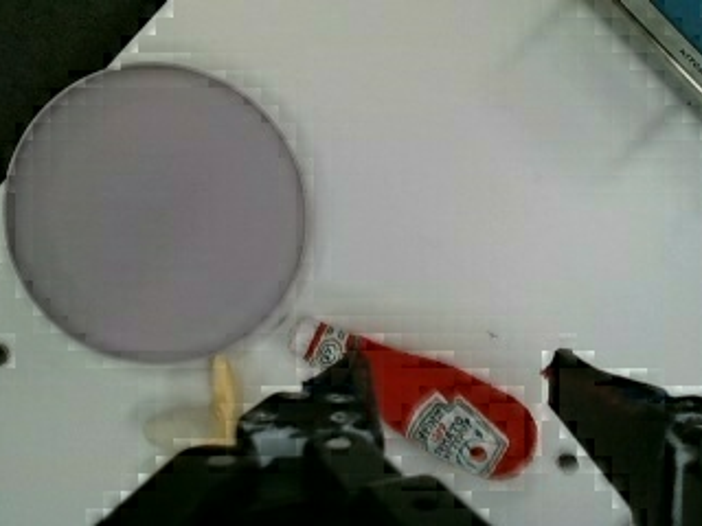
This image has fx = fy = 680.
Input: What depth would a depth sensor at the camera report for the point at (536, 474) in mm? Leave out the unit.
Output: 582
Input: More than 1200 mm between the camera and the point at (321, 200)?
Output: No.
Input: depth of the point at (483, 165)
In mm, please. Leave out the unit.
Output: 583
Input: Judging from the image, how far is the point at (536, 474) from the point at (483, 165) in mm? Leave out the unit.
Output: 267
